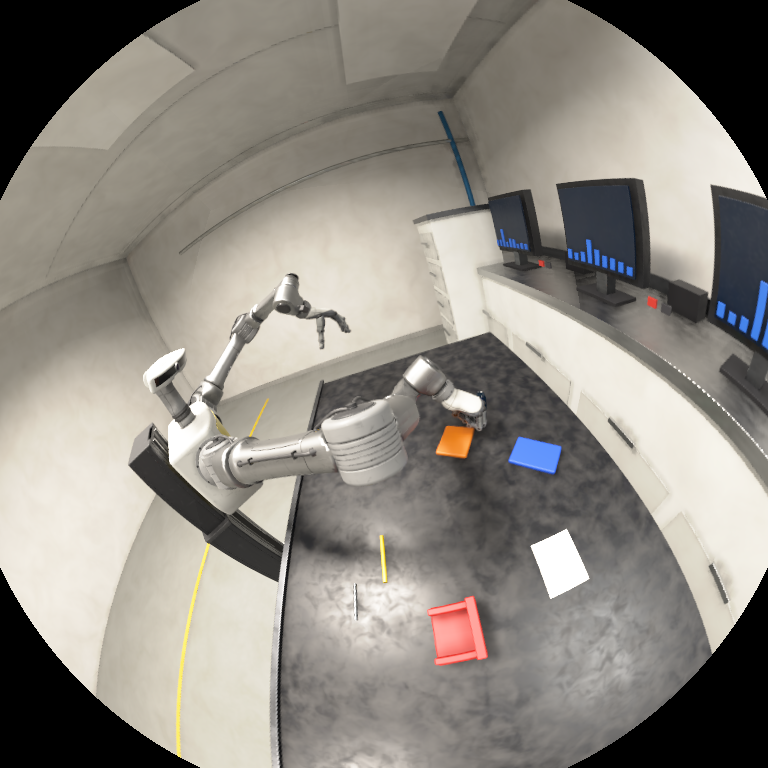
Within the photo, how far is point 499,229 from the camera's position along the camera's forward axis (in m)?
1.67

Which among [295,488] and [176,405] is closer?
[176,405]

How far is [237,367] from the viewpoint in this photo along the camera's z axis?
11.483ft

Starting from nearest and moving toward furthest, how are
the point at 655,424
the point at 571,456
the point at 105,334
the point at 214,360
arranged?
the point at 571,456
the point at 655,424
the point at 105,334
the point at 214,360

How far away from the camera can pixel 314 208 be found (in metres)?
2.48

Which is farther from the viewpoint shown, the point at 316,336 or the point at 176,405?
the point at 316,336

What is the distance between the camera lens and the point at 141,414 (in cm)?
242.0

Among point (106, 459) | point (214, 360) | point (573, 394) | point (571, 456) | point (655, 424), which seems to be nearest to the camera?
point (571, 456)

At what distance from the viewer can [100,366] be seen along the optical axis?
5.990 ft

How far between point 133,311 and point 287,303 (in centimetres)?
404.5

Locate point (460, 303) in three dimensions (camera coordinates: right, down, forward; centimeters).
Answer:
(70.0, -73.7, 219.9)

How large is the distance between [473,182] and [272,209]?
250.4 cm

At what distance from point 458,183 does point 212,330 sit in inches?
153.73

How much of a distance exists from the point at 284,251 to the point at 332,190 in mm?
956

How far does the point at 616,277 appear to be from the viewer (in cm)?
77.7

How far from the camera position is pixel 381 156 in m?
2.18

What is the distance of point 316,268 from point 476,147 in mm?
2575

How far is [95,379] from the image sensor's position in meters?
1.72

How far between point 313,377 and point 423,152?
3300mm

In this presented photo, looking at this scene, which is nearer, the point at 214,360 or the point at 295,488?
the point at 295,488

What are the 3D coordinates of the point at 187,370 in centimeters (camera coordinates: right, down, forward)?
(-330.4, -22.7, 343.2)

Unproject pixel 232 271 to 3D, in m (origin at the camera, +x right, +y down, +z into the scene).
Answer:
(-2.002, -1.487, 2.756)

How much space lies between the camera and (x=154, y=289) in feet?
8.68
